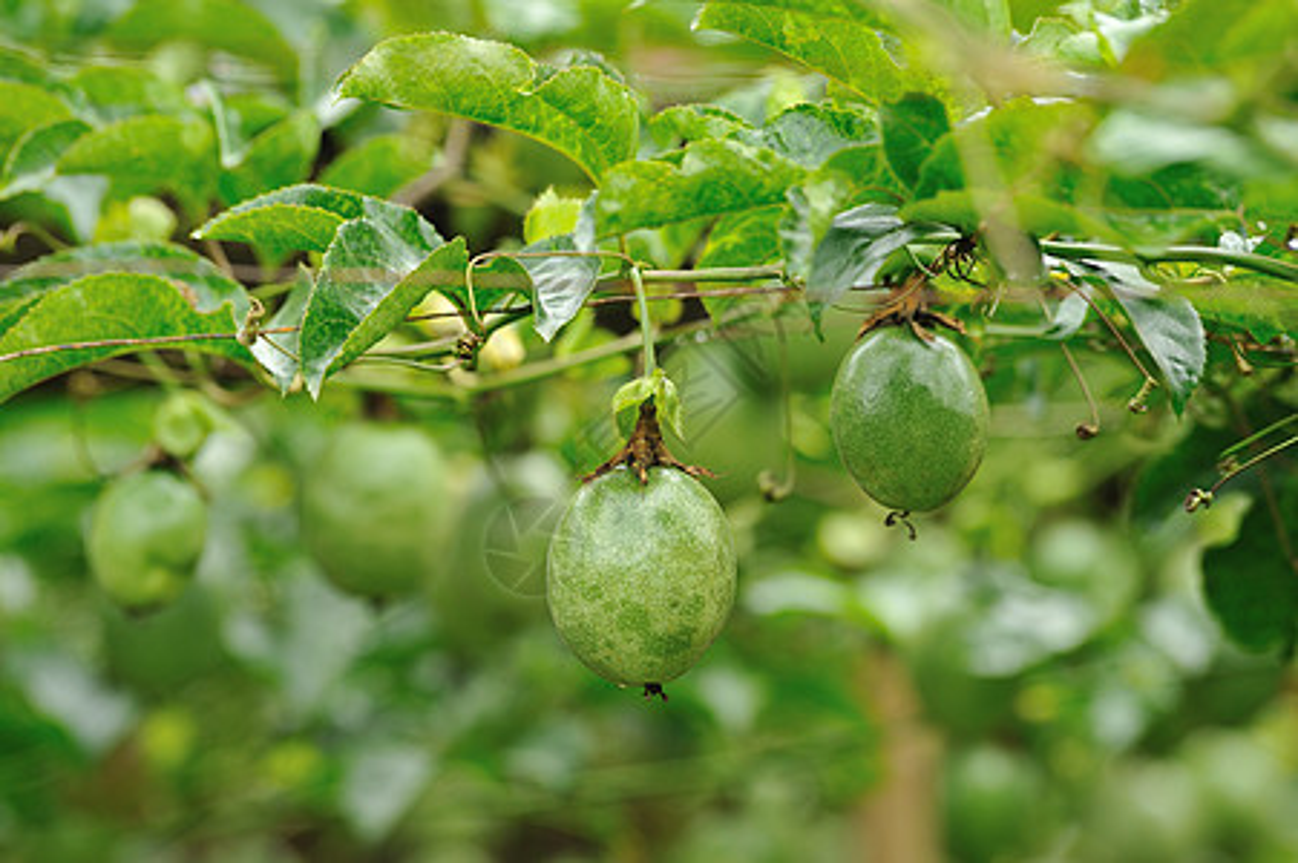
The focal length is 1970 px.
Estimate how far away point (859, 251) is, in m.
0.560
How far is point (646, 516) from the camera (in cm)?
58.0
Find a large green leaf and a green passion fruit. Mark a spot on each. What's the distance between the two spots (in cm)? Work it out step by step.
Large green leaf: at (505, 93), depth ≈ 59.9 cm
Green passion fruit: at (640, 576), depth ≈ 57.4 cm
Offset in the image plane ≈ 15.1 cm
Depth offset = 59.9 − 57.4 = 2.5 cm
Straight-line distance = √(offset in the image plane² + depth offset²) = √(15.1² + 2.5²) = 15.3 cm
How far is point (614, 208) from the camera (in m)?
0.567
